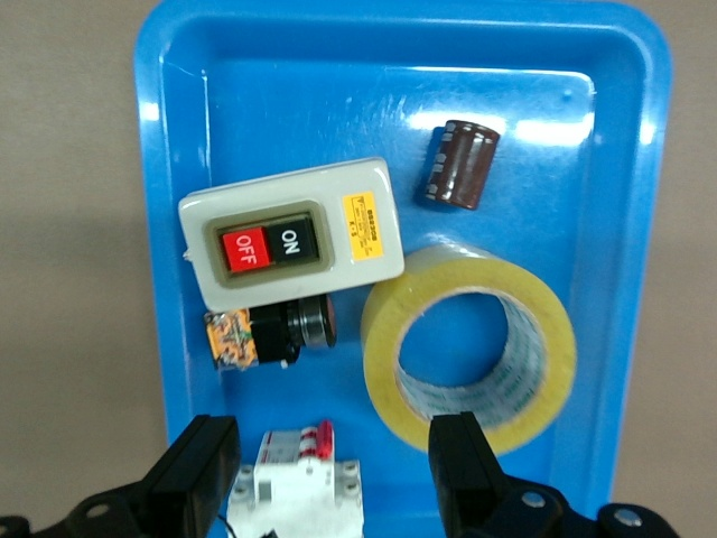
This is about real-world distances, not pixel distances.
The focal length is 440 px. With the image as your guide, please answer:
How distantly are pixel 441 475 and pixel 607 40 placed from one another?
22.4 cm

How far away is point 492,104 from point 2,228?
0.281 m

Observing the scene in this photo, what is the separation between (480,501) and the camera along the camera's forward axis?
0.328 ft

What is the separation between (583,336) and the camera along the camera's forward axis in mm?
264

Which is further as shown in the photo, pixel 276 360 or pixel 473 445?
pixel 276 360

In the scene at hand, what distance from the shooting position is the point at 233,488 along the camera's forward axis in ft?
0.838

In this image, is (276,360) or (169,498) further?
(276,360)

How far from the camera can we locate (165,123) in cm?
20.4

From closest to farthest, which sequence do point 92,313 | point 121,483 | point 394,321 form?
1. point 394,321
2. point 92,313
3. point 121,483

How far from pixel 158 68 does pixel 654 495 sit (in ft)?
1.336

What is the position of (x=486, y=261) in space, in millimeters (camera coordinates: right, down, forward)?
(61, -6, 212)

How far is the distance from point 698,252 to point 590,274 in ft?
0.249

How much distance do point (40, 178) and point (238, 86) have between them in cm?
12.0

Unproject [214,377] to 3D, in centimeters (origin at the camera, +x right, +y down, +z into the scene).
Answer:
(-8.7, 6.1, 25.4)

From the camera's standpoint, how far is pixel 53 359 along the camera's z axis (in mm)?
257

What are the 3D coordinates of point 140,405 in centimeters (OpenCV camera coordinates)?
(-13.7, 8.1, 26.7)

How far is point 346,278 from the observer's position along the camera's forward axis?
0.206 m

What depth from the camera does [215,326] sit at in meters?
0.229

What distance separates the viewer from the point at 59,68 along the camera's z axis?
0.225 m

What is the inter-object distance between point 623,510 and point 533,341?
152mm

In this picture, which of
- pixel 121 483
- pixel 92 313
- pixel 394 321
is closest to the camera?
pixel 394 321

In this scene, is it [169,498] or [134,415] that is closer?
[169,498]

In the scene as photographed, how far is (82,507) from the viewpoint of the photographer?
0.090 meters
